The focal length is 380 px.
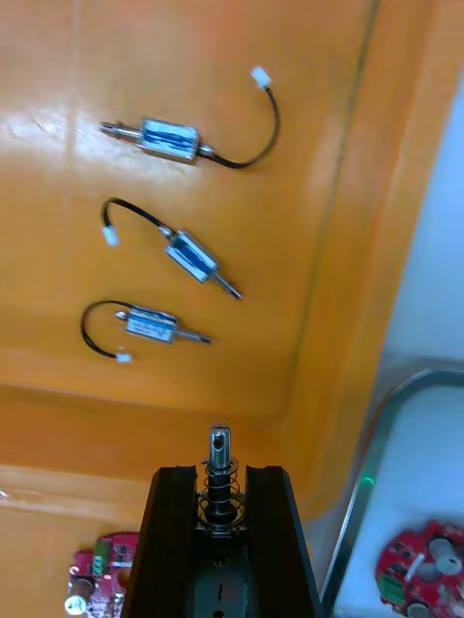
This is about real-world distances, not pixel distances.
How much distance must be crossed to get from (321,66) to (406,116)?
75mm

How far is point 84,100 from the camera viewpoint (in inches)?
8.10

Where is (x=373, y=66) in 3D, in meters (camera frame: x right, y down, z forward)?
(0.077, -0.119, 0.191)

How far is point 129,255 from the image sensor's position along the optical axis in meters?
0.229

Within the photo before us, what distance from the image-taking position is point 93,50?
19.9 centimetres

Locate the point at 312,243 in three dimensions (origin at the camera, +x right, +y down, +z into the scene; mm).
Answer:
(54, -33, 227)

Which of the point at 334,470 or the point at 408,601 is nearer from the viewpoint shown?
the point at 334,470

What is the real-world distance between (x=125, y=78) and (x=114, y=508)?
230 mm

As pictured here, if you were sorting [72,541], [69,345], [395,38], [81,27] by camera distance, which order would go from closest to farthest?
[395,38], [81,27], [69,345], [72,541]

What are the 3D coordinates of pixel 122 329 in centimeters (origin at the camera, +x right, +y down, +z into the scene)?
(-6.4, 1.9, 24.2)

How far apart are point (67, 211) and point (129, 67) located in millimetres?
86

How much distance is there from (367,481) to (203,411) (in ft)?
0.408

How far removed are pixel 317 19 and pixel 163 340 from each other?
0.194 metres

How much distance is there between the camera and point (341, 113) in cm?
20.8

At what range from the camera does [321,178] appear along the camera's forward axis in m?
0.218

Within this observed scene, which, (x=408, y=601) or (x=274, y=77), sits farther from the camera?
(x=408, y=601)

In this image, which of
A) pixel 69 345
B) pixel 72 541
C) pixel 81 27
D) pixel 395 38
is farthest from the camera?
pixel 72 541

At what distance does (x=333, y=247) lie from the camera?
0.698 feet

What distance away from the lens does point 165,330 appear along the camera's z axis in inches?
8.90

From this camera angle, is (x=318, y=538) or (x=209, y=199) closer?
(x=209, y=199)

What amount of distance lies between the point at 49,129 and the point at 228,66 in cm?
10.4

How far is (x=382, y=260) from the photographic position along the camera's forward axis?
0.164 meters

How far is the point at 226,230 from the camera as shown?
0.225 meters
